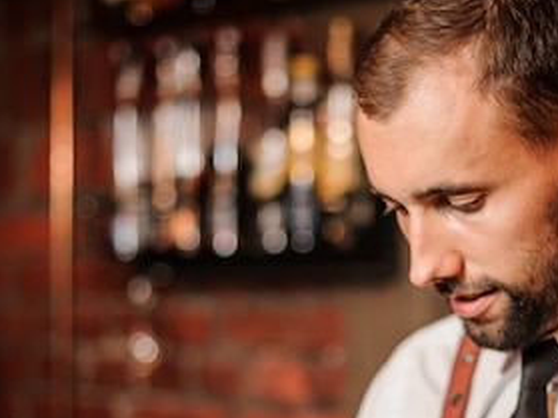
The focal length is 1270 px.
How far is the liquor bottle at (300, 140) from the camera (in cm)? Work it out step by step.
Opposite edges: (304, 52), (300, 253)
Physical size ≈ 38.5 cm
Apparent size = √((304 - 300)² + (253 - 52)²) = 201 px
Depth = focal length · physical size / apparent size = 1270 · 38.5 / 201 = 243.3 cm
